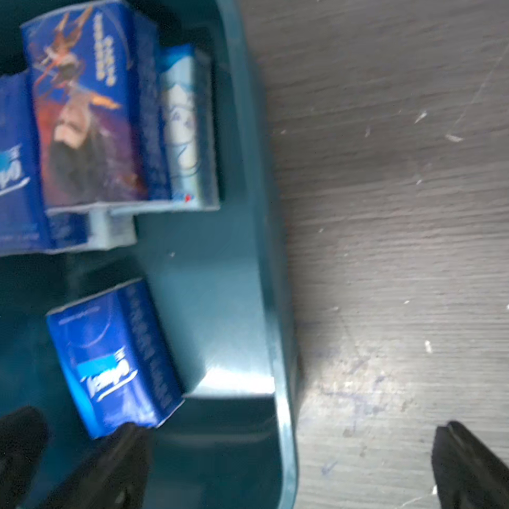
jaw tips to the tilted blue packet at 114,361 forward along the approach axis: 7.7 centimetres
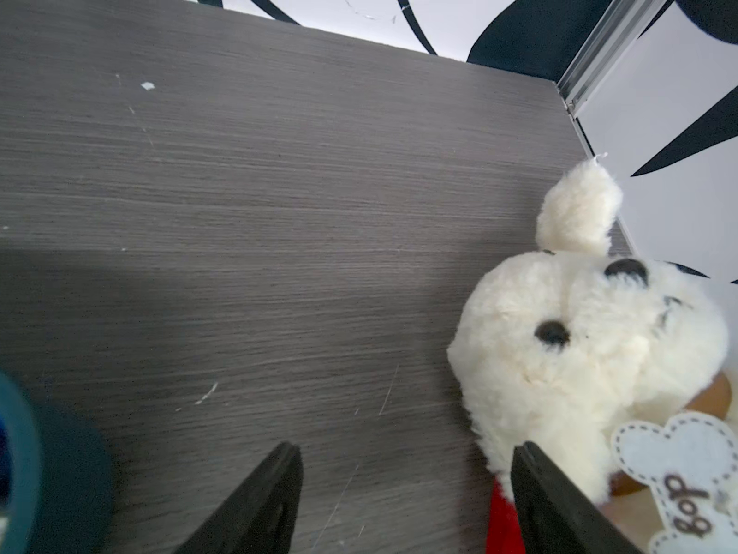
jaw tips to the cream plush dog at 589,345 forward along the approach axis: 4.5 centimetres
